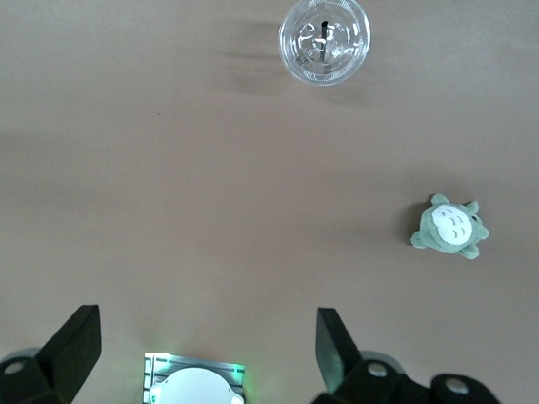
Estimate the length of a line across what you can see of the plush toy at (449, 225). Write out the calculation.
True size ≈ 10.9 cm
Opposite edges: (421, 219), (487, 234)
Size in the image = √((487 − 421)² + (234 − 219)²) = 68 px
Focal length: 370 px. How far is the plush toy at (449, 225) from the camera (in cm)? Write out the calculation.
Distance from the camera = focal length × true size / size in the image = 370 × 10.9 / 68 = 59.3 cm
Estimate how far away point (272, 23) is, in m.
0.531
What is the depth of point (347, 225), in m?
0.618
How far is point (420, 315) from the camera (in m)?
0.663
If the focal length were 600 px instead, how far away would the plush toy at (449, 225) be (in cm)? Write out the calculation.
Distance from the camera = focal length × true size / size in the image = 600 × 10.9 / 68 = 96.2 cm
